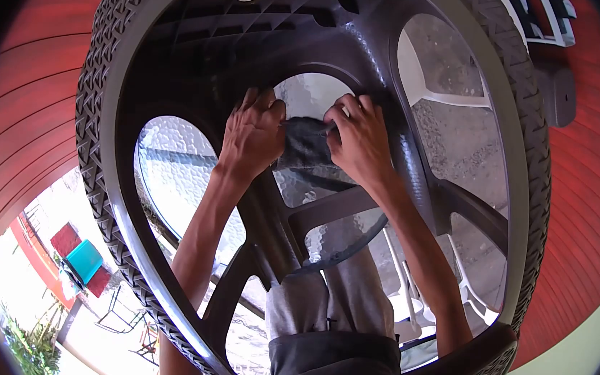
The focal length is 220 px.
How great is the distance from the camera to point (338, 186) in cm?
42.1

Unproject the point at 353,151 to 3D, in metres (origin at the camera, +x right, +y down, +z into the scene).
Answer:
(0.072, -0.049, 0.292)

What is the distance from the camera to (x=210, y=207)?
0.873 feet

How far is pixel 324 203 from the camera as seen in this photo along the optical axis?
1.387 ft

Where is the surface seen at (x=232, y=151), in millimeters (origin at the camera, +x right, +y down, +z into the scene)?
(-86, -46, 273)

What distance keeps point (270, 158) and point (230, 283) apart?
7.15 inches

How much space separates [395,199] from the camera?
0.286 metres

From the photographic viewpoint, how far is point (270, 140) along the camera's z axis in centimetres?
28.2

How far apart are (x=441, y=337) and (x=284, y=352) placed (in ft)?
1.163

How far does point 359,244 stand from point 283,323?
0.271 metres

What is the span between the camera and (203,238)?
0.261 metres

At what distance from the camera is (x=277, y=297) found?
51.9 centimetres

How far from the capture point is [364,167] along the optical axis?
28.9cm

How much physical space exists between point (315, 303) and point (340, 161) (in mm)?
383

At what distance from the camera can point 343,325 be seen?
425mm

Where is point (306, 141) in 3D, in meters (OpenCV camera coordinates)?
(0.011, -0.078, 0.373)
